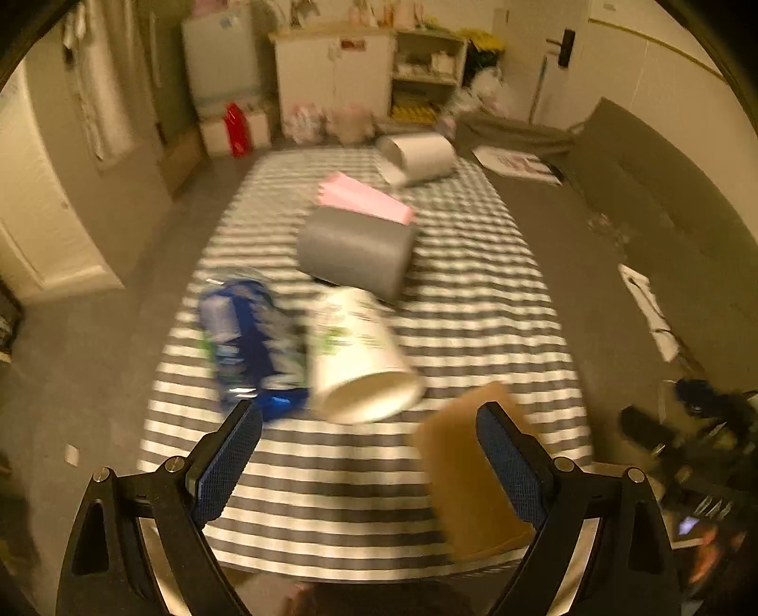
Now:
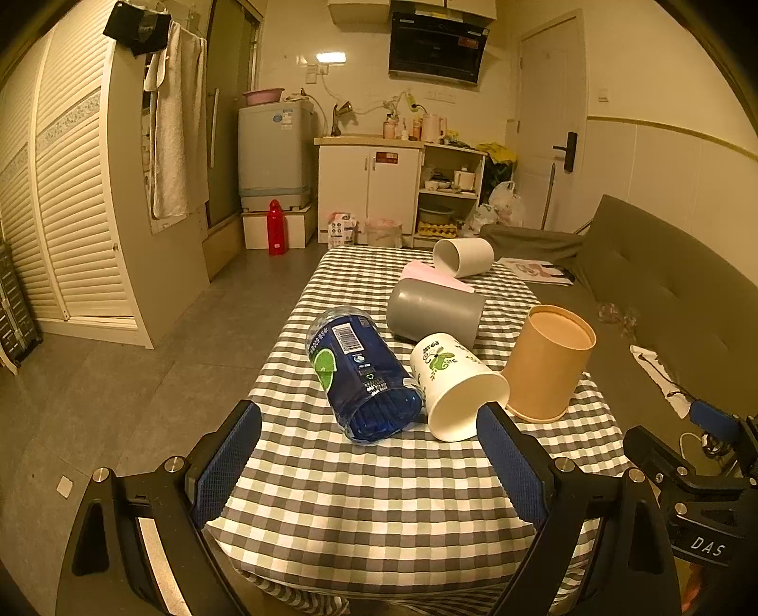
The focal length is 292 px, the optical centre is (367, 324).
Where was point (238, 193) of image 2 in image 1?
[191, 104]
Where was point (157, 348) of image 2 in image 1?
[128, 286]
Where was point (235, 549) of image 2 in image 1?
hidden
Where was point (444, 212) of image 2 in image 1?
[421, 97]
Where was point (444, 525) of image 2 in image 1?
[337, 524]
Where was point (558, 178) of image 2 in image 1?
[551, 72]
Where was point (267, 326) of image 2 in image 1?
hidden
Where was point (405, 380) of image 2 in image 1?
[273, 380]
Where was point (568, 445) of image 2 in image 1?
hidden
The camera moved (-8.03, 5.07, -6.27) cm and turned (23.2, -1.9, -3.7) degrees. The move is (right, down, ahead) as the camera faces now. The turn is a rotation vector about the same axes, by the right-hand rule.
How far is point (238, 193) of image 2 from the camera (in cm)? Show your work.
Same point in image 1: (191, 104)
Lens distortion: too large to triangulate
Depth by eye ~ 182.7 cm
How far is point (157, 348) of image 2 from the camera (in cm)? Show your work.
Same point in image 1: (128, 286)
Lens distortion: too large to triangulate
Depth by eye ~ 103.0 cm
